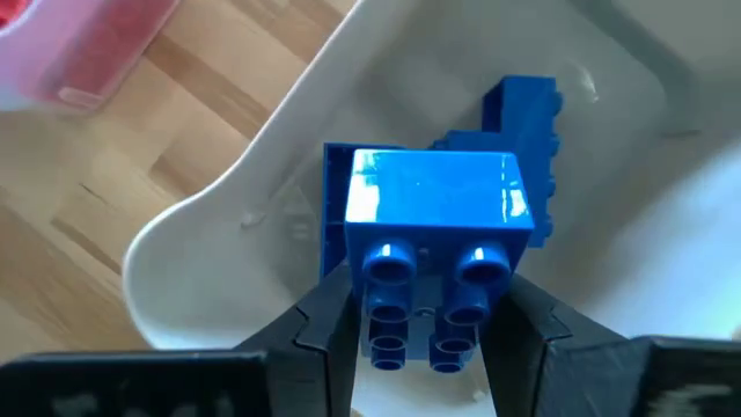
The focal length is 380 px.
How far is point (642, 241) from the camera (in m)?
0.145
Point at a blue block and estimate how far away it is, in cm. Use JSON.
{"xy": [438, 220], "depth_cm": 6.5}
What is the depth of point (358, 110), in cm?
17.2
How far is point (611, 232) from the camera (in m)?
0.166
